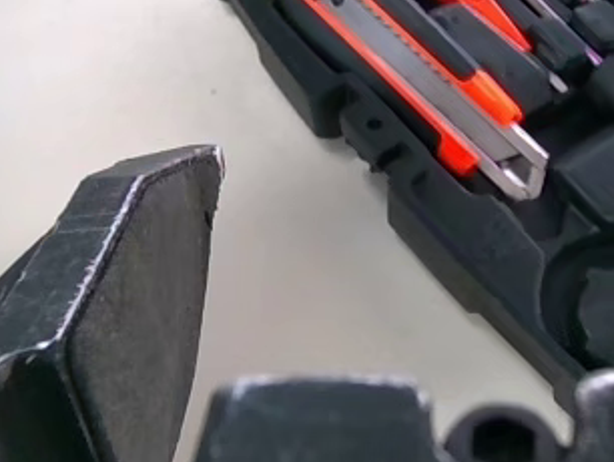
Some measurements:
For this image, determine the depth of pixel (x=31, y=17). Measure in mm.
Roughly 280 millimetres.

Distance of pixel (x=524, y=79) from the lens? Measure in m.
Maybe 0.242 metres.

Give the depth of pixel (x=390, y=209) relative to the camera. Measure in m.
Estimated at 0.229 metres.

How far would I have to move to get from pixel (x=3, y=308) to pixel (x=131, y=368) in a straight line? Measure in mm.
Straight line: 12 millimetres.

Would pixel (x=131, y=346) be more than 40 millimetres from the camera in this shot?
yes

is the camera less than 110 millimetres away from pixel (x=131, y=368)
yes

